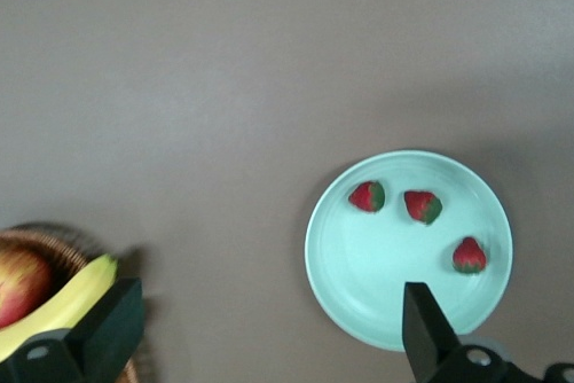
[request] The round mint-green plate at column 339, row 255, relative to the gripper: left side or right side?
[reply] Right
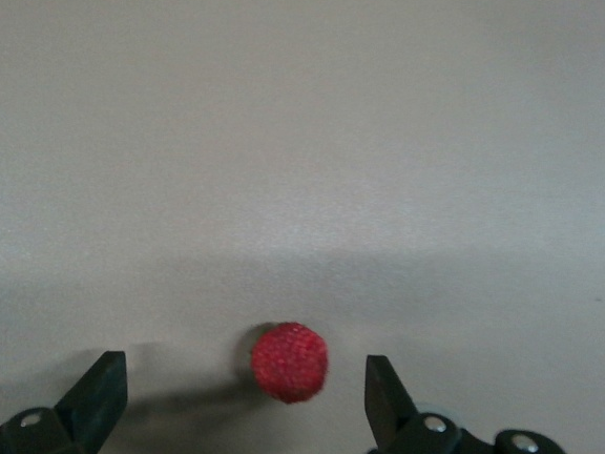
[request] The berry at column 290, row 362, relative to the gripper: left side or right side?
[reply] Right
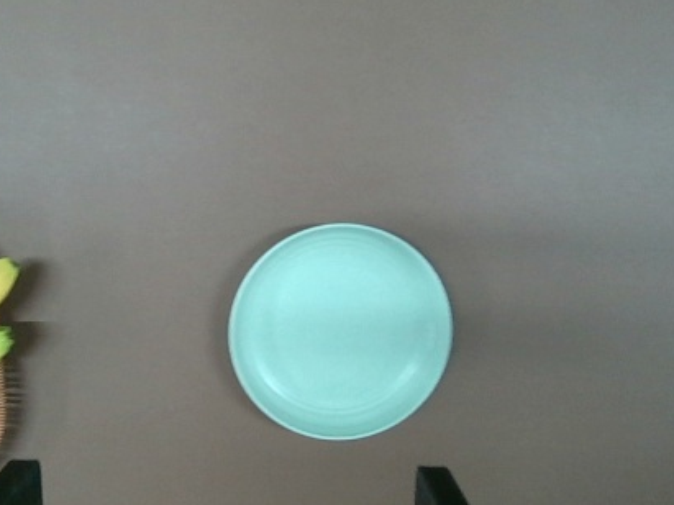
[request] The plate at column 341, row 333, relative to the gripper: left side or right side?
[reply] Right
